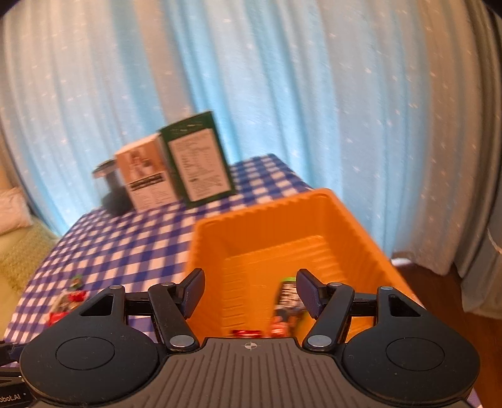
For the green box, the width is 12.2 centimetres.
The green box at 201,172 lies at a distance from the orange tray at 246,249 of about 24.1 centimetres.
